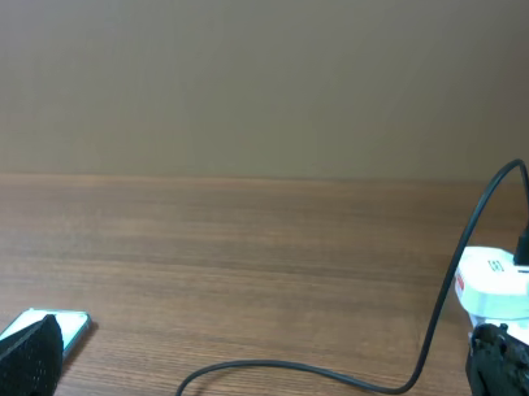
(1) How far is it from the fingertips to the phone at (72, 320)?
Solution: 331 millimeters
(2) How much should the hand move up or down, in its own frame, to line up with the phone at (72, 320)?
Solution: 186 millimeters down
